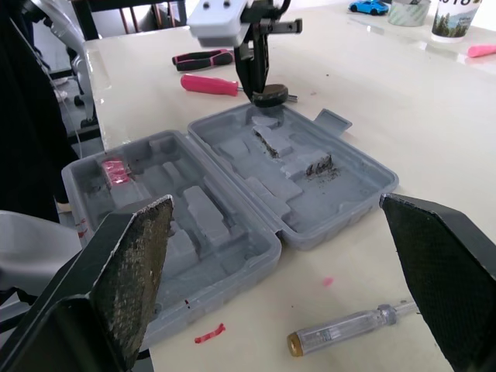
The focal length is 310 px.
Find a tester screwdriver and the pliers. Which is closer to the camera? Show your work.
Tester screwdriver: at (352, 328), depth ~ 19.2 cm
Pliers: at (203, 58), depth ~ 52.1 cm
Comparison: 19.2 < 52.1
Answer: tester screwdriver
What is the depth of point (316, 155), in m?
0.300
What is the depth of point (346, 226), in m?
0.253
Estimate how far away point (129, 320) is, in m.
0.066
